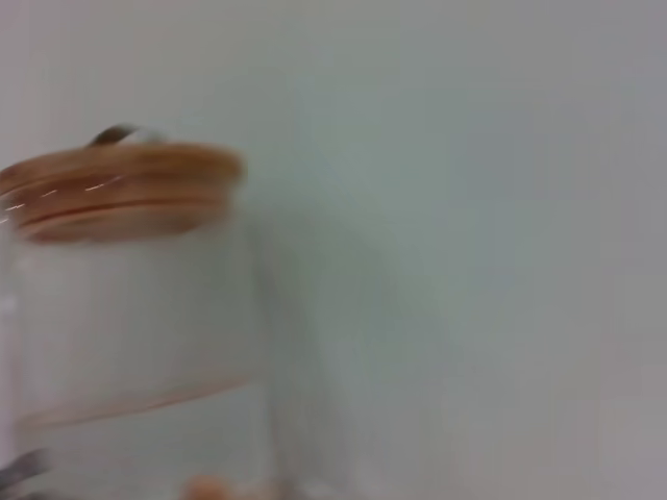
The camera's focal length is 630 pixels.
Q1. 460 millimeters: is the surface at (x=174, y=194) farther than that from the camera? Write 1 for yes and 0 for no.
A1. 0

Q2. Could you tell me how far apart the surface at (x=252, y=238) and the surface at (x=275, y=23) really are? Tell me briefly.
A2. Going straight from the surface at (x=252, y=238) to the surface at (x=275, y=23) covers 172 millimeters.

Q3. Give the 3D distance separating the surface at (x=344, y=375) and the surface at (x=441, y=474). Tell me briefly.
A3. Between the surface at (x=344, y=375) and the surface at (x=441, y=474), the distance is 94 millimeters.

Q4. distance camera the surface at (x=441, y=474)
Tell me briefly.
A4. The surface at (x=441, y=474) lies at roughly 432 millimeters from the camera.

